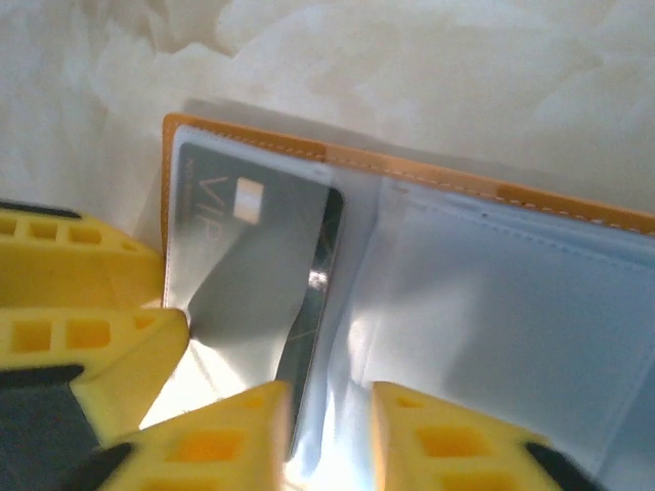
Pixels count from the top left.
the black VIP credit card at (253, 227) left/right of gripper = left
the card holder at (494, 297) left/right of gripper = right
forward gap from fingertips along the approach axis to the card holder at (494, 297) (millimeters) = 9
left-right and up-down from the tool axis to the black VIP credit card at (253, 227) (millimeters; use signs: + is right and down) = (-21, -29)
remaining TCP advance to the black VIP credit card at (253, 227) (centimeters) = 3.6
